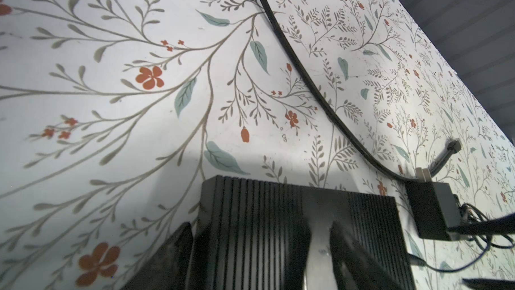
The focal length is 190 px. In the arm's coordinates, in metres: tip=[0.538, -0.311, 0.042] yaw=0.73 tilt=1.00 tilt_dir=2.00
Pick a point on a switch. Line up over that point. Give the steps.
Switch: at (247, 212)
Where the gripper would land: (258, 234)
Error right in the picture ≈ -0.010 m
Error up in the picture ≈ 0.009 m
Picture right, in the arm's axes = (cos(yaw), sin(yaw)) = (cos(0.73), sin(0.73)) = (0.745, 0.667)
Picture up, in the arm's axes = (-sin(yaw), cos(yaw)) = (-0.667, 0.745)
Move = error right × picture right + error up × picture up = -0.010 × (0.745, 0.667) + 0.009 × (-0.667, 0.745) = (-0.013, 0.000) m
Target = tip + move = (0.538, -0.311) + (-0.013, 0.000) = (0.525, -0.311) m
Distance to move = √((-0.013)² + 0.000²) = 0.013 m
Already lined up (within 0.02 m)? 0.013 < 0.02, so yes
